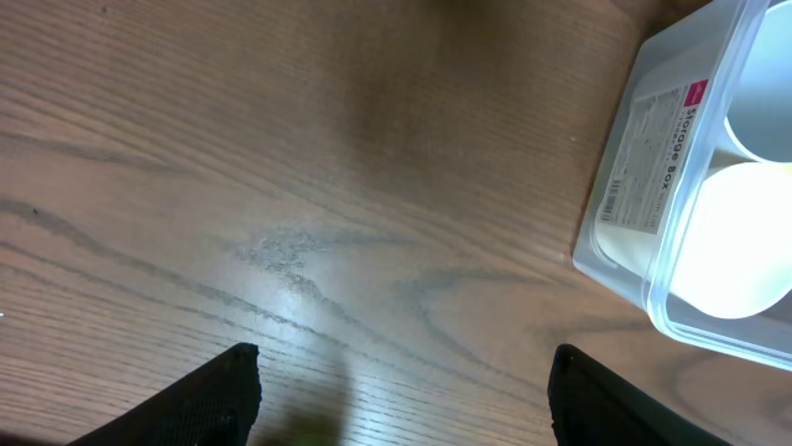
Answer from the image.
From where this photo was taken, how far away is the container at <658, 162> (centimeters)? Answer in a sentence. -> It's roughly 20.2 cm from the lens.
how much further does the gripper need to advance to be level with the white cup at <757, 135>
Give it in centimeters. Tell me briefly. -> 13.3 cm in the pointing direction.
Relative to the gripper, is the container at <658, 162> on the left? Return a boolean. -> false
